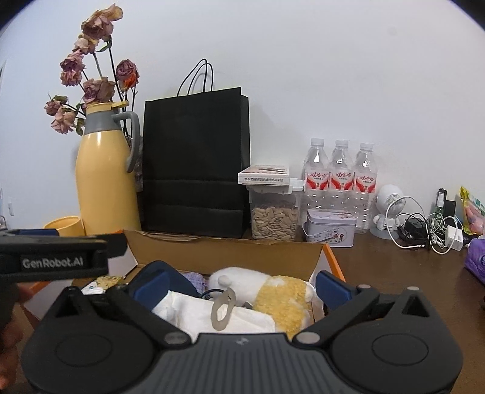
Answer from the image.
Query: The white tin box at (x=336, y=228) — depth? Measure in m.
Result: It's roughly 0.434 m from the lens.
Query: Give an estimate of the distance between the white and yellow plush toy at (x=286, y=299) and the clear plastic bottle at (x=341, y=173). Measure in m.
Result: Straight line: 0.384 m.
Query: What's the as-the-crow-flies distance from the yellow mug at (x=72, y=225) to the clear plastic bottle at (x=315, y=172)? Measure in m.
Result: I'd say 0.531 m.
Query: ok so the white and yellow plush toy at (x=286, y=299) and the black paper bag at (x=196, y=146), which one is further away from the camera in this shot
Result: Farther: the black paper bag
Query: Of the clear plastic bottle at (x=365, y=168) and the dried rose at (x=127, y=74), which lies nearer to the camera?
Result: The dried rose is closest.
